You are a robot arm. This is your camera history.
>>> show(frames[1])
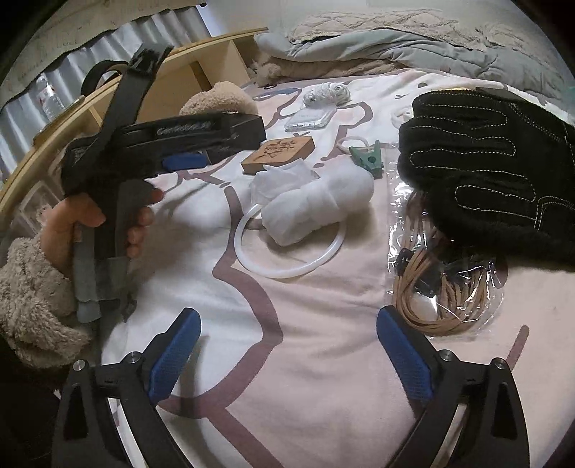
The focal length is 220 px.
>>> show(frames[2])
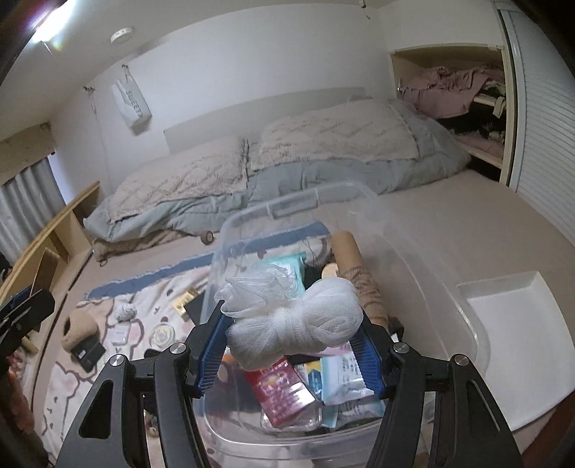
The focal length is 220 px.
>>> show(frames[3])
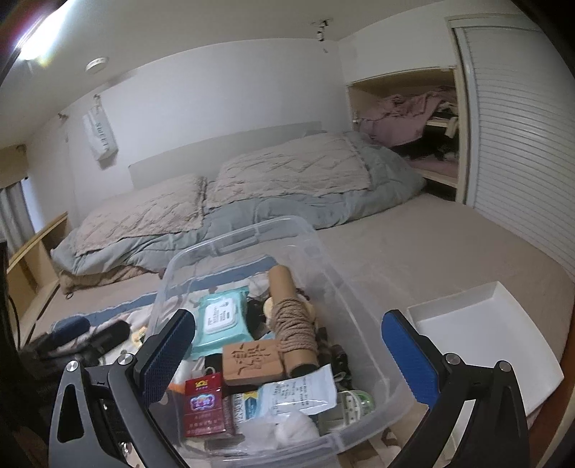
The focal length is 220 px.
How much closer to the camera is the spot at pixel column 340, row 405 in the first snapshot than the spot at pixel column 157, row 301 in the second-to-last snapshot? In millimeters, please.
447 millimeters
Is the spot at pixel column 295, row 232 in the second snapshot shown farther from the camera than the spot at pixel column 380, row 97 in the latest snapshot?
no
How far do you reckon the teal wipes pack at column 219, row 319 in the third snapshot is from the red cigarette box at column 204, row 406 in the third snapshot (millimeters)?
154 millimeters
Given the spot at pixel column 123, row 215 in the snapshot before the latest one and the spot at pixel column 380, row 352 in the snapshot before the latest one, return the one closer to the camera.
the spot at pixel column 380, row 352 in the snapshot before the latest one
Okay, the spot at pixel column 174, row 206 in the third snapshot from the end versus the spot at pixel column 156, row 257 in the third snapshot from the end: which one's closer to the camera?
the spot at pixel column 156, row 257 in the third snapshot from the end
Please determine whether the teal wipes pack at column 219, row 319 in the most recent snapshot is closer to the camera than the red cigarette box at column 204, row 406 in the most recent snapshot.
no
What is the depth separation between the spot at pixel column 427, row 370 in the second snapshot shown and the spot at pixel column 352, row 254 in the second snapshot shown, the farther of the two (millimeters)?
266 millimeters
